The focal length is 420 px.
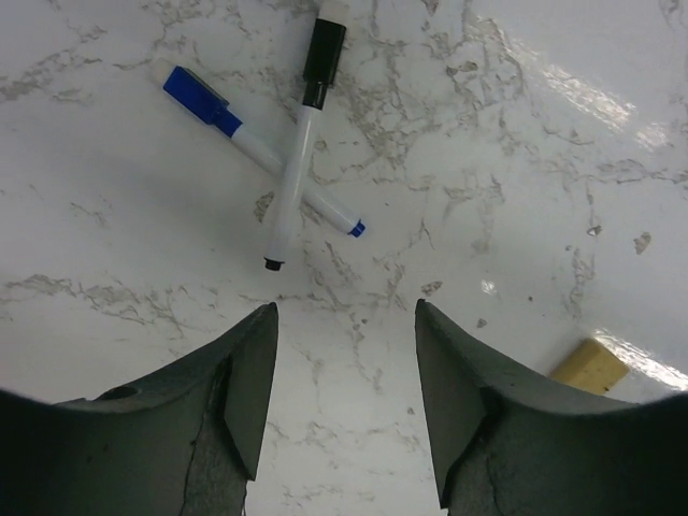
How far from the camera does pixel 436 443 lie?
0.376 ft

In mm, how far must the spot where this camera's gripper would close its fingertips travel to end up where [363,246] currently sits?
62

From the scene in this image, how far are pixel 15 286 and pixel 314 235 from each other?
15.8 cm

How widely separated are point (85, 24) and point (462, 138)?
0.17m

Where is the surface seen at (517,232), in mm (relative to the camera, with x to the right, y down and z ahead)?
(80, -13, 202)

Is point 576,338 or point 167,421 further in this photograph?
point 576,338

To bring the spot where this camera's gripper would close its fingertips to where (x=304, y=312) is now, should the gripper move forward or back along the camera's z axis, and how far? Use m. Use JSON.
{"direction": "forward", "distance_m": 0.069}

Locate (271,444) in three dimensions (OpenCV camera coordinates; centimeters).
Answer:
(-4.6, 10.8, 24.5)

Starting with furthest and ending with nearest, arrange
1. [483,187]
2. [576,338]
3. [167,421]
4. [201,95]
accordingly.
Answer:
[576,338]
[483,187]
[201,95]
[167,421]

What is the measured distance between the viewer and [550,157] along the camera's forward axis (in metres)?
0.19

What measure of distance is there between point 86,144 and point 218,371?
0.16 metres

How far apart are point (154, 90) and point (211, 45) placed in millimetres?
33

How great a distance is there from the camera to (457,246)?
0.20m

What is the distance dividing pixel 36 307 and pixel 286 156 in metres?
0.16

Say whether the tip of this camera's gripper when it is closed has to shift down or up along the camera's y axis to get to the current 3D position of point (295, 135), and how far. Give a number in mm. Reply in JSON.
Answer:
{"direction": "up", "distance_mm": 71}

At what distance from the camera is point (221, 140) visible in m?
0.19

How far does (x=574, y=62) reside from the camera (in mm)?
178

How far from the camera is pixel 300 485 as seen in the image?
0.837 ft

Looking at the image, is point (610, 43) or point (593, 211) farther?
point (593, 211)

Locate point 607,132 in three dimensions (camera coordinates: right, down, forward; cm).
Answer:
(11.5, -5.7, 18.7)

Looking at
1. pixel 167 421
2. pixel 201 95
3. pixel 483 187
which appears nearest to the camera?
pixel 167 421

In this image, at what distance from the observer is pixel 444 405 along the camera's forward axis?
104 millimetres

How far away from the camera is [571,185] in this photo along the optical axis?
0.20 meters

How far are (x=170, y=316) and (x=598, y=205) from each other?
220 mm

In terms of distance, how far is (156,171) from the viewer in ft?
0.64

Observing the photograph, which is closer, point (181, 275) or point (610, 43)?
point (610, 43)

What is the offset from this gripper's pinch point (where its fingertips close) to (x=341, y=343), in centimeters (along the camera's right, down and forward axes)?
(-0.3, 2.6, 7.4)
